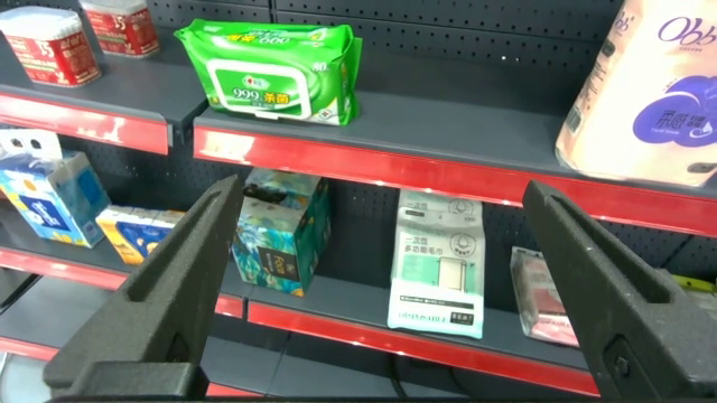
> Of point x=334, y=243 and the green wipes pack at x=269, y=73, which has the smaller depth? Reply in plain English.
For point x=334, y=243 versus the green wipes pack at x=269, y=73, closer to the camera is the green wipes pack at x=269, y=73.
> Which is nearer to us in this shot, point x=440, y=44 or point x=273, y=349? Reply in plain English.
In the depth comparison of point x=440, y=44 and point x=273, y=349, the closer one is point x=440, y=44.
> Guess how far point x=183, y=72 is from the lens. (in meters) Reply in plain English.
The camera is separated from point x=183, y=72 by 0.514 m.
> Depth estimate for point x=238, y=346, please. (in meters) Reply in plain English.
Relative to the camera, point x=238, y=346 sits at a depth of 0.940 m.
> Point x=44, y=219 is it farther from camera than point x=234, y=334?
No.
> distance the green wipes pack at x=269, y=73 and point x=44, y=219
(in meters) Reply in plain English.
Between the green wipes pack at x=269, y=73 and point x=44, y=219, the distance is 0.619 m.
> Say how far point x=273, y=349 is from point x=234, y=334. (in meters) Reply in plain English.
Measured point to point, point x=273, y=349 and point x=234, y=334 are 0.114 m apart.
